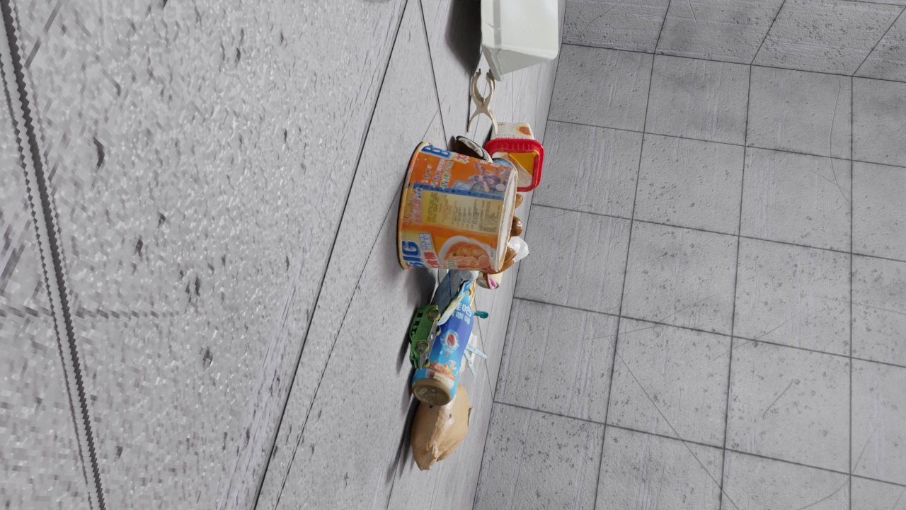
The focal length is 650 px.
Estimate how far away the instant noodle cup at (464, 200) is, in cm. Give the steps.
Endpoints: (452, 151), (452, 270)
Actual size ≈ 13.8 cm
Size in pixels = 270 − 151 = 119 px
Depth = focal length × actual size ÷ size in pixels = 650 × 13.8 ÷ 119 = 75.4 cm
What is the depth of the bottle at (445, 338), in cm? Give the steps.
Endpoints: (467, 282), (429, 405)
Actual size ≈ 19.5 cm
Size in pixels = √((467 − 429)² + (405 − 282)²) = 129 px
Depth = focal length × actual size ÷ size in pixels = 650 × 19.5 ÷ 129 = 98.3 cm
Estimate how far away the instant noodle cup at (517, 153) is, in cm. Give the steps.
Endpoints: (497, 125), (540, 181)
Actual size ≈ 13.9 cm
Size in pixels = √((540 − 497)² + (181 − 125)²) = 71 px
Depth = focal length × actual size ÷ size in pixels = 650 × 13.9 ÷ 71 = 127.3 cm
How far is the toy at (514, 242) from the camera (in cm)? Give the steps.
Endpoints: (522, 195), (479, 285)
Actual size ≈ 20.3 cm
Size in pixels = √((522 − 479)² + (285 − 195)²) = 100 px
Depth = focal length × actual size ÷ size in pixels = 650 × 20.3 ÷ 100 = 131.9 cm
